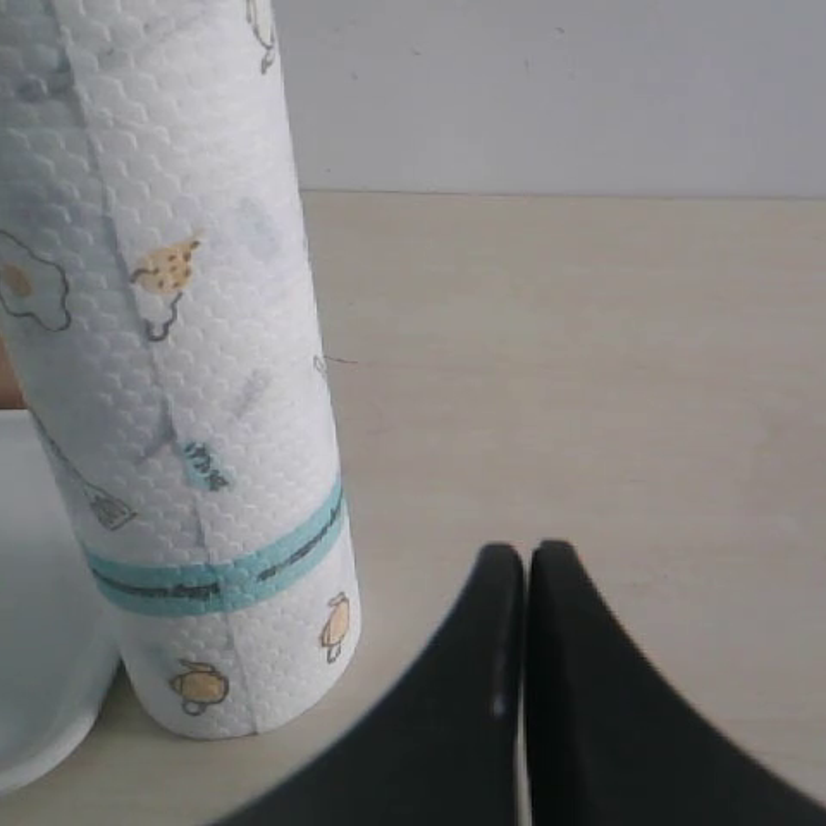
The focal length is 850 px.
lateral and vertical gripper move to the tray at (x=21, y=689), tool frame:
17.7 cm to the left; 13.4 cm down
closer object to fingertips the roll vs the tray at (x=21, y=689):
the roll
